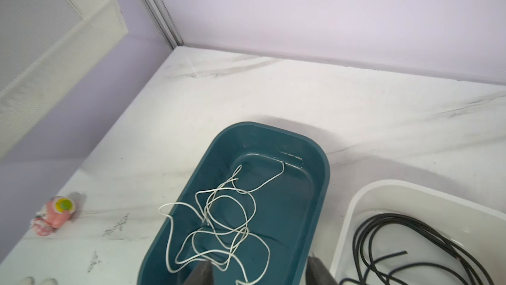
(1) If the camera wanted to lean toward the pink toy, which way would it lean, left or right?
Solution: left
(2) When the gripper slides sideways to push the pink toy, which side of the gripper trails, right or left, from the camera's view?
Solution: right
